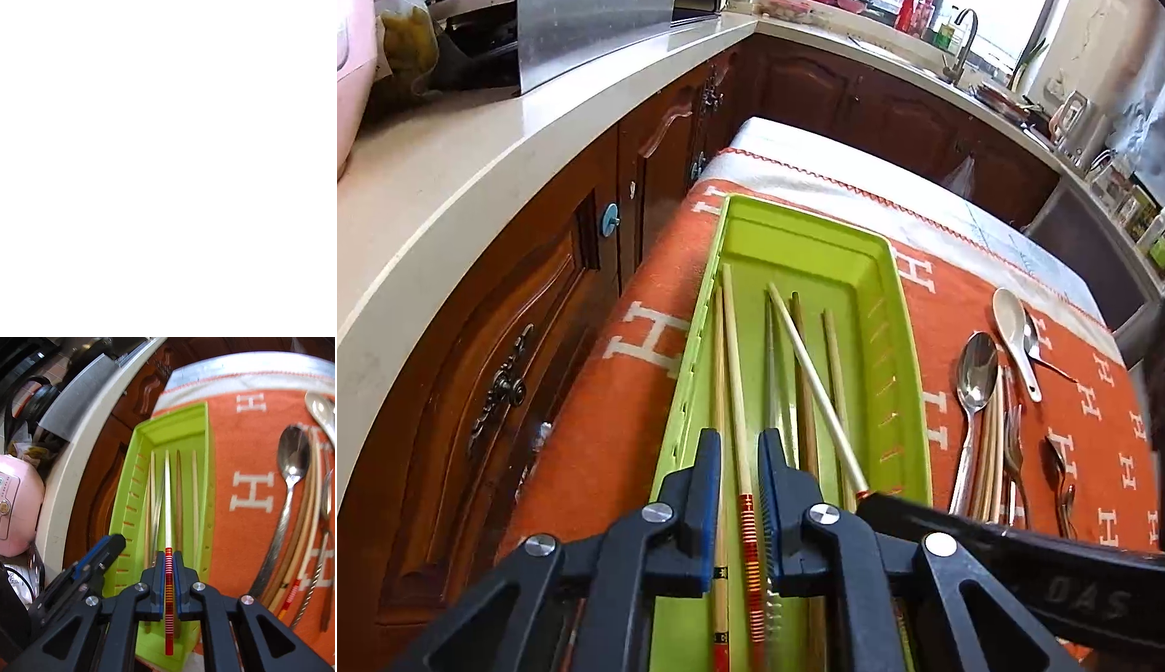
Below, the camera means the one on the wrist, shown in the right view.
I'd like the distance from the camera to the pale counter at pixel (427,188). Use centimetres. approx. 11.5 centimeters
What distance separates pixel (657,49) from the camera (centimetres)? approx. 30.7 centimeters
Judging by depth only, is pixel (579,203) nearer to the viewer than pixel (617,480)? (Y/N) N
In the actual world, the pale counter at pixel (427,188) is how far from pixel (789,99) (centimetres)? approx. 105.9 centimeters
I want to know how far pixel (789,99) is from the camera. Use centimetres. approx. 93.6 centimeters
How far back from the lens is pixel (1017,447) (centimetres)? approx. 22.4 centimeters
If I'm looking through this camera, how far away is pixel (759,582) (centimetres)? approx. 14.2 centimeters
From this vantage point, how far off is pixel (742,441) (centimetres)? approx. 18.0 centimeters
